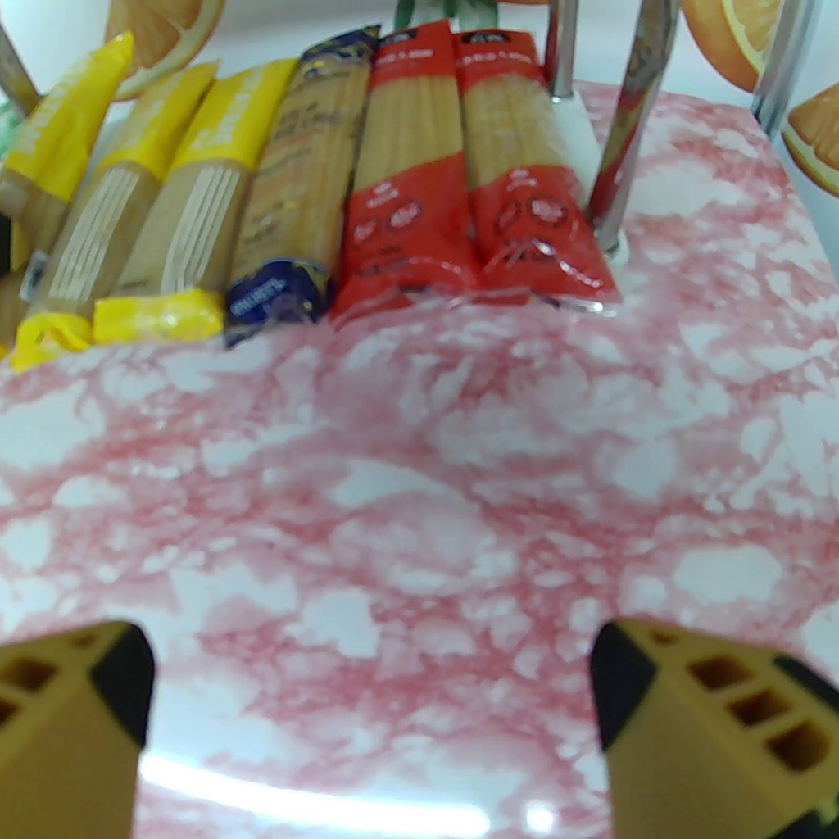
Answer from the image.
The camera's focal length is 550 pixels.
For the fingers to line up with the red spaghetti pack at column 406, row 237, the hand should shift 1.5 cm to the right.
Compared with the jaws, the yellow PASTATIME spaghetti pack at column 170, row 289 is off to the left.
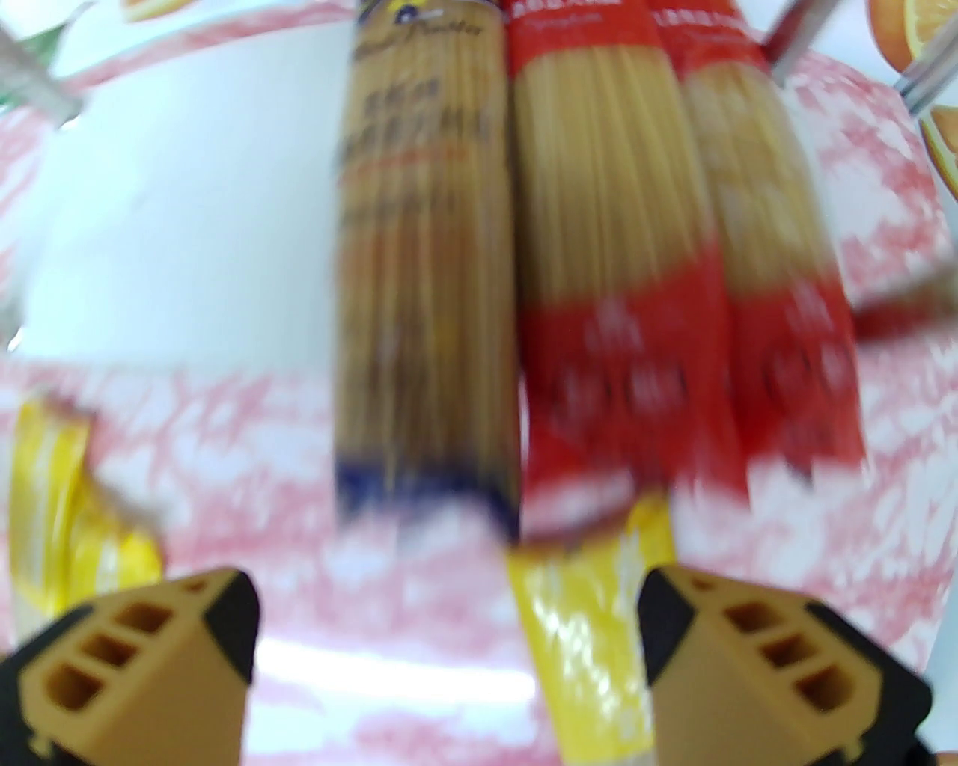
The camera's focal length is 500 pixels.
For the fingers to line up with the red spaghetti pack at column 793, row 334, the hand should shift 11.9 cm to the right.
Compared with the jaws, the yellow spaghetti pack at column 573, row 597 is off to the right.
